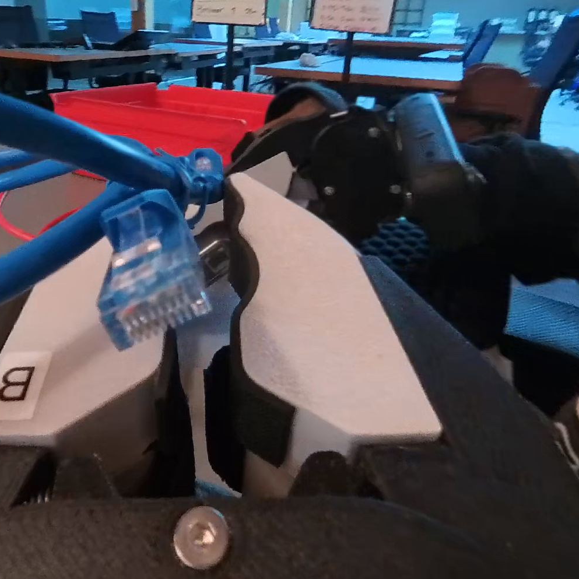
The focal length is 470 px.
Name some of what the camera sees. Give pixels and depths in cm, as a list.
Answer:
- plug (153, 273): 6.6 cm
- red bin (161, 121): 46.5 cm

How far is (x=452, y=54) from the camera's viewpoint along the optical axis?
2.823 metres

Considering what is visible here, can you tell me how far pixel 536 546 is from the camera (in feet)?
0.207

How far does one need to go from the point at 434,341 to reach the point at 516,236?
0.358m

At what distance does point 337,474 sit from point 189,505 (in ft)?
0.062

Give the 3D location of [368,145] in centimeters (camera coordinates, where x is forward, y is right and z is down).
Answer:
(27.9, 4.4, -8.6)

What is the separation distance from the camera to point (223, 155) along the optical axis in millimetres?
462

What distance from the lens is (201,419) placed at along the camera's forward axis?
0.244 m

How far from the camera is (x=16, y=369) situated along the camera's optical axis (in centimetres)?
6.8

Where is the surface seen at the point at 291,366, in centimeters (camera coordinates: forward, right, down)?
(7.6, -0.1, 1.1)

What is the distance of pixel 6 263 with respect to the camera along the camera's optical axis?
0.212ft

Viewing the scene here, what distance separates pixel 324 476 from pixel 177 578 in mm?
21

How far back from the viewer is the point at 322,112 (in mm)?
267

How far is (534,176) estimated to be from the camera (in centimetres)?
37.9
